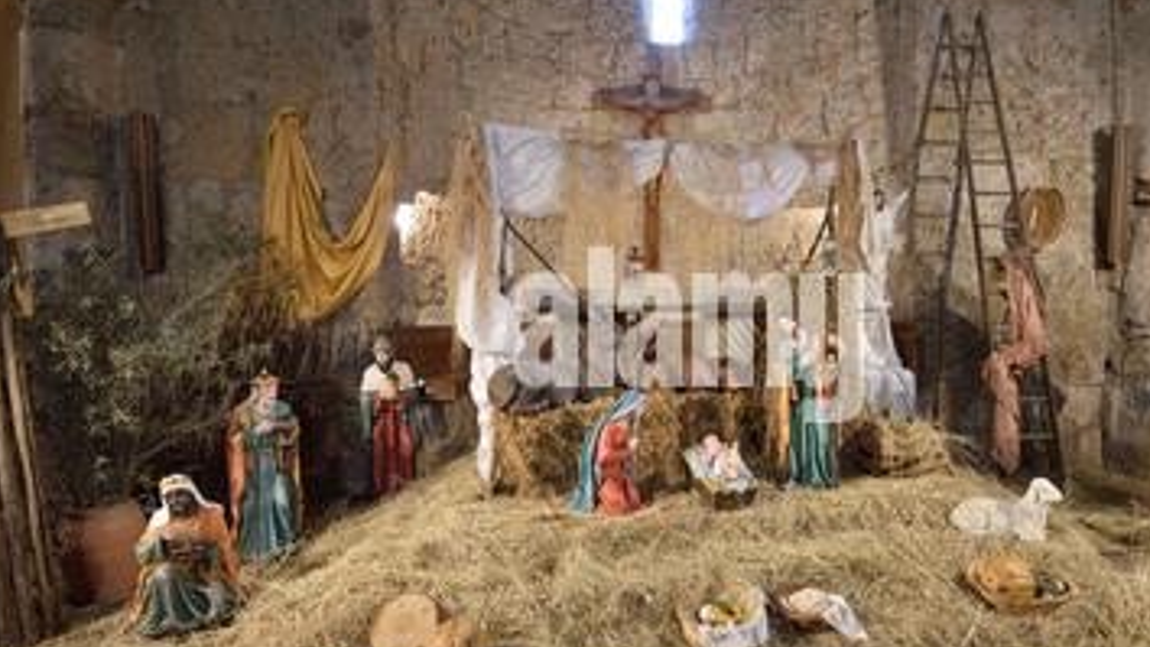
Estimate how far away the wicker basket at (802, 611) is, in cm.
470.3
